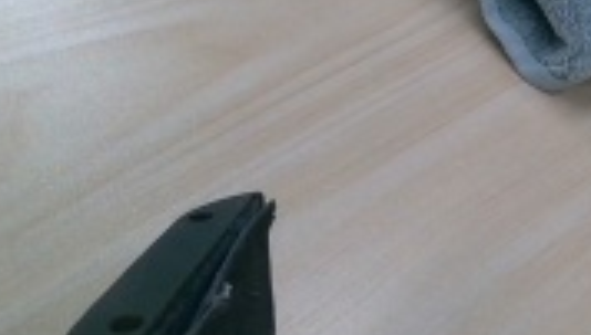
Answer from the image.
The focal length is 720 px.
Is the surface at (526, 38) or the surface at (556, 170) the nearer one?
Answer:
The surface at (556, 170)
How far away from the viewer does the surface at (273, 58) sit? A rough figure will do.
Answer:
21 centimetres
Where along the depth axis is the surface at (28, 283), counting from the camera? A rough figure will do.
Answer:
16 centimetres
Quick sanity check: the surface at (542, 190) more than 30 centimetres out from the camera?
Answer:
No
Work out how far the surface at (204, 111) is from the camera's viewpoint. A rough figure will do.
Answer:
19 centimetres
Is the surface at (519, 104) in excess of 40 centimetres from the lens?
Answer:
No
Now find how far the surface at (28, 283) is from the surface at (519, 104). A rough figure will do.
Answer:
14 centimetres
